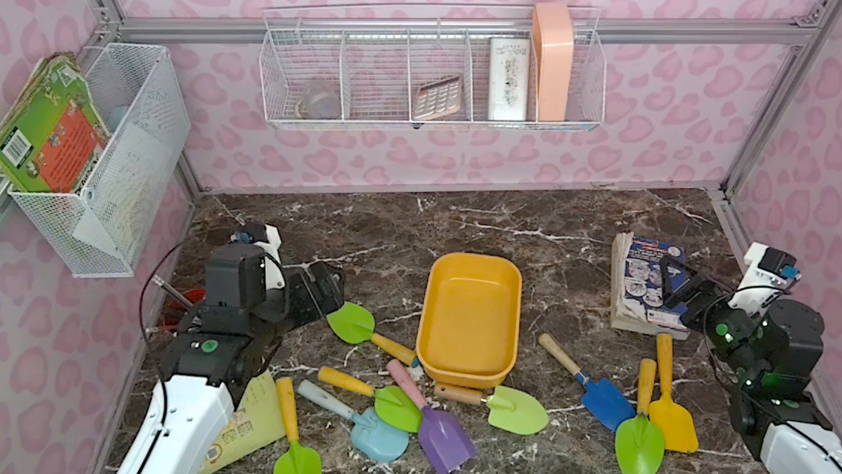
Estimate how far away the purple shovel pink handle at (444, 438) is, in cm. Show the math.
Actual span ≈ 9.5 cm
Edge pixels: (430, 409), (459, 467)
Span in the image = √((459 - 430)² + (467 - 409)²) = 65 px
Focal length ≈ 560 px
Depth = focal length × actual span / span in the image = 560 × 9.5 / 65 = 81.8 cm
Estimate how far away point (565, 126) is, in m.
0.957
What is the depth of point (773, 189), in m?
1.149
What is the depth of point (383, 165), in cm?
123.6
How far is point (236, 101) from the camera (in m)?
1.102
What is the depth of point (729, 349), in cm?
71.3
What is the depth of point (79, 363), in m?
0.892
